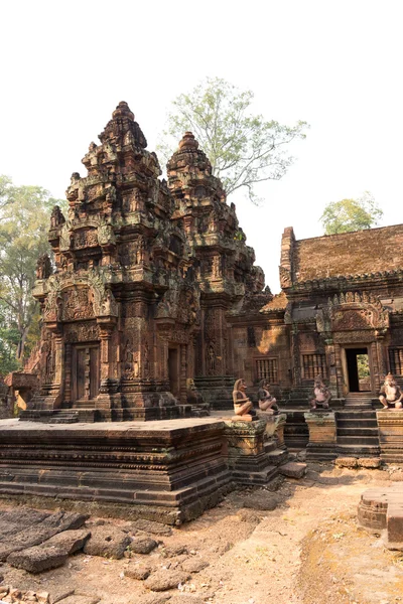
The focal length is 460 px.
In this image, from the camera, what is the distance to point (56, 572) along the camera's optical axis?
198 inches

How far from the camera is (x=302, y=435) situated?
12.8 m

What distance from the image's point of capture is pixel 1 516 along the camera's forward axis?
257 inches

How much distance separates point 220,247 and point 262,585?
1158 cm

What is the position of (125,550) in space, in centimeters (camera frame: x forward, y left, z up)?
(557, 92, -301)

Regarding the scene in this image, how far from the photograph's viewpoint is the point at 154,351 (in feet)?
36.0

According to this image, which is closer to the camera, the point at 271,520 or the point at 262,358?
the point at 271,520

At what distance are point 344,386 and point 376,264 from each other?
461cm

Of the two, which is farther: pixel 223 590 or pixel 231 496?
pixel 231 496

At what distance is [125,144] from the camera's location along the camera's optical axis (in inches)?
479

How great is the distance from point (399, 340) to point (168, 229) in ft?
24.7

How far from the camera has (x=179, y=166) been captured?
55.0ft

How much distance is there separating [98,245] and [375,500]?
8384 mm

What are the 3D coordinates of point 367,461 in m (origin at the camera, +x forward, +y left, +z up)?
(10.78, -3.90, -3.75)

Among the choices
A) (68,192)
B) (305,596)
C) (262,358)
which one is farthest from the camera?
(262,358)

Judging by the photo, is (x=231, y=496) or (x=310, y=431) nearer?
(x=231, y=496)

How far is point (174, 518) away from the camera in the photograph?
21.3 ft

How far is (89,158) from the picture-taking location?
12438 mm

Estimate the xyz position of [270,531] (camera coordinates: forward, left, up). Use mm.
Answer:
(6363, -958, -3181)

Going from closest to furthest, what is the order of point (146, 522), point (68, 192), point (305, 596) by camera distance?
point (305, 596) < point (146, 522) < point (68, 192)

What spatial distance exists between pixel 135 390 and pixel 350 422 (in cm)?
586

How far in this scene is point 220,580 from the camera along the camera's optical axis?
4820 mm

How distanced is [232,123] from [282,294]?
11.5m
